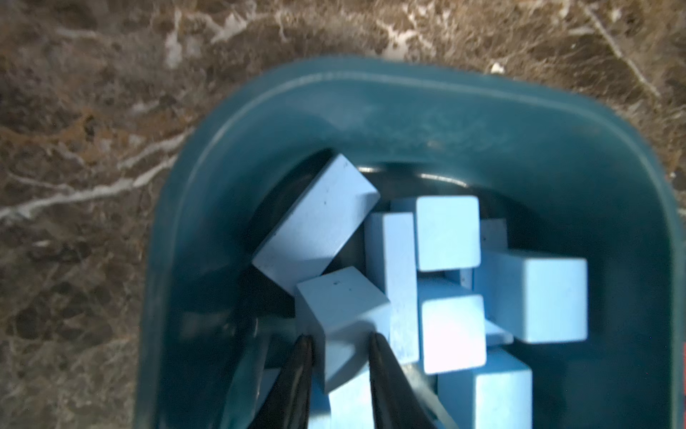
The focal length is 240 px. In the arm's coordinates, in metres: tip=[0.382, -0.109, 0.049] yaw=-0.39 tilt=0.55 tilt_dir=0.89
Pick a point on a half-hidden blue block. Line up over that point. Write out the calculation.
Half-hidden blue block: pixel (341, 296)
Where the gripper would land: (337, 344)
Error right in the picture ~ 0.003 m
Error up in the picture ~ 0.016 m
Picture right, in the arm's axes = (cos(yaw), sin(yaw)) = (cos(-0.39), sin(-0.39)) = (0.925, -0.380)
Picture up, in the arm's axes = (-sin(yaw), cos(yaw)) = (0.380, 0.925)
Move = error right * picture right + error up * picture up = 0.003 * (0.925, -0.380) + 0.016 * (0.380, 0.925) = (0.009, 0.014) m
Target = tip + move = (0.382, -0.109) + (0.009, 0.014) = (0.391, -0.095) m
Length of the move = sqrt(0.009**2 + 0.014**2) = 0.017 m
Lined up before the move (within 0.02 m)? 0.017 < 0.02, so yes
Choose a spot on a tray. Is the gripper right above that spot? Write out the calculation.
Tray: pixel (371, 111)
Where the gripper would land: (337, 344)
Error right in the picture ~ 0.009 m
Error up in the picture ~ 0.080 m
Picture right, in the arm's axes = (cos(yaw), sin(yaw)) = (cos(-0.39), sin(-0.39)) = (0.925, -0.380)
Picture up, in the arm's axes = (-sin(yaw), cos(yaw)) = (0.380, 0.925)
Move = error right * picture right + error up * picture up = 0.009 * (0.925, -0.380) + 0.080 * (0.380, 0.925) = (0.039, 0.071) m
Target = tip + move = (0.382, -0.109) + (0.039, 0.071) = (0.421, -0.038) m
Length of the move = sqrt(0.039**2 + 0.071**2) = 0.081 m
Lined up (within 0.02 m)? 0.081 >= 0.02, so no
